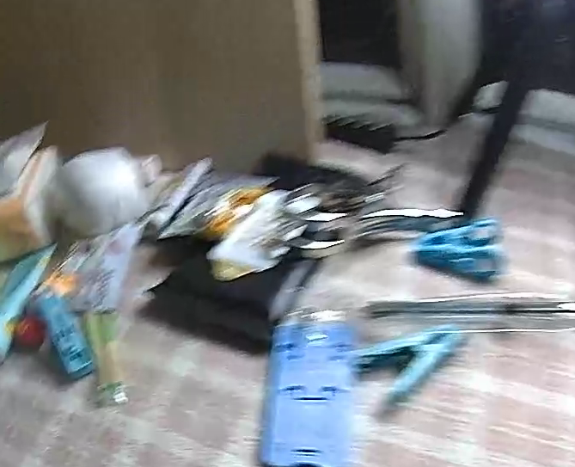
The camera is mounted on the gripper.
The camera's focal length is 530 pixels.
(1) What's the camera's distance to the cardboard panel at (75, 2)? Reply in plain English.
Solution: Approximately 35.6 cm.
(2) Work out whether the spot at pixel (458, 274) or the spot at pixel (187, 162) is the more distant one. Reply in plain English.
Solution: The spot at pixel (187, 162) is deeper.
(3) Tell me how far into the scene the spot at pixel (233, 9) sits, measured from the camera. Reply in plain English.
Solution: I'd say 32.7 cm.
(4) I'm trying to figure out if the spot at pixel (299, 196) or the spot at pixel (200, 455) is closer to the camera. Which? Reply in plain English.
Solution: The spot at pixel (200, 455) is nearer the lens.
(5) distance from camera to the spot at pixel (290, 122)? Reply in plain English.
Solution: The depth is 35.4 cm.
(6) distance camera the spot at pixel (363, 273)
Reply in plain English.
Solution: 29.4 cm from the camera.
